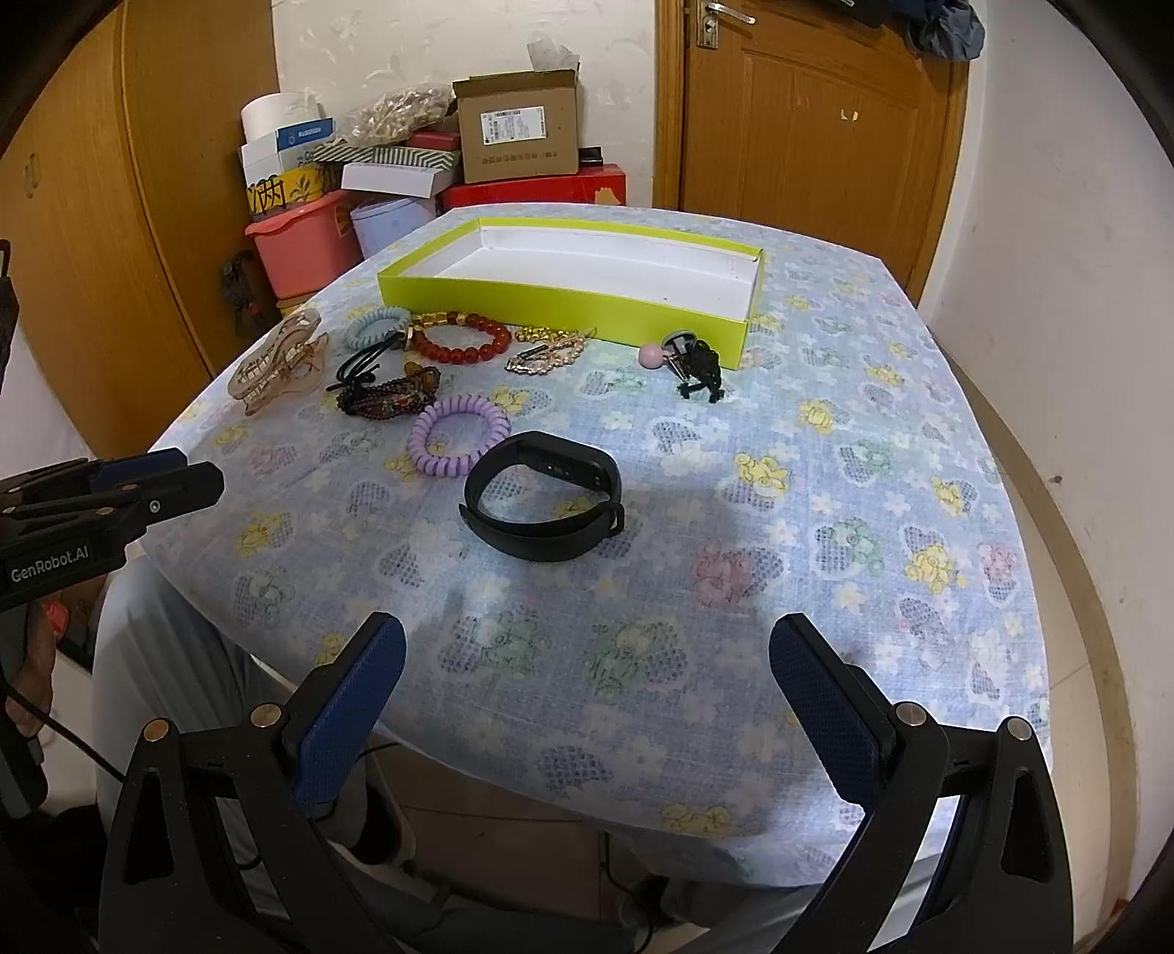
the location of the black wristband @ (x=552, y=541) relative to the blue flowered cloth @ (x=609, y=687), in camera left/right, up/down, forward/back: 2.0 centimetres to the left, 4.6 centimetres up and 2.5 centimetres forward
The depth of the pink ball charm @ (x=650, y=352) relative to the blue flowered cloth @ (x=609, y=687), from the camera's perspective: farther.
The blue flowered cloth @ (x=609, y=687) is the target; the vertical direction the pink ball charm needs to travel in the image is down.
